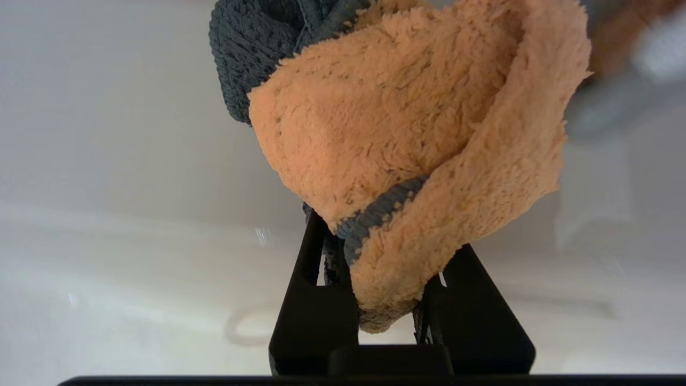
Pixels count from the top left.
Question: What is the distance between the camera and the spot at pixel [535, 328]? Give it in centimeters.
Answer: 18.9

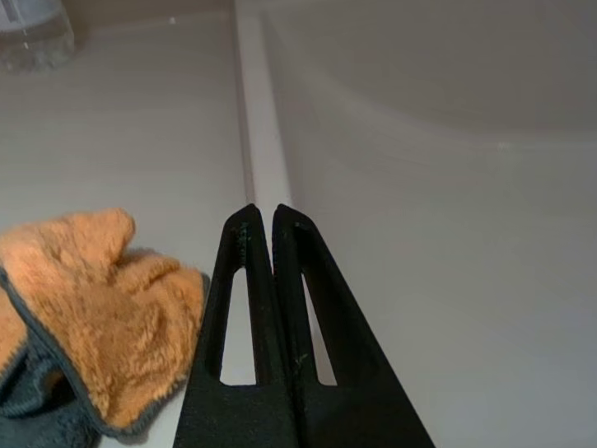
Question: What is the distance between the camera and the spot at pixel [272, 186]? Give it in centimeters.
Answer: 22.5

